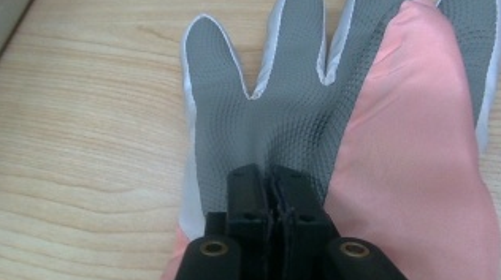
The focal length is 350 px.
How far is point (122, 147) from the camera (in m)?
0.162
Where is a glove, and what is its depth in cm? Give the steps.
Pixel: (362, 117)
Endpoints: (188, 128), (476, 151)
Apparent size = sqrt((476 - 188)^2 + (151 - 128)^2) = 289 px
Real size ≈ 9.9 cm
Distance from the camera = focal length * real size / apparent size = 350 * 9.9 / 289 = 12.0 cm
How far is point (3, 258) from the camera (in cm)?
15.0
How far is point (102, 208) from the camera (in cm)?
15.1
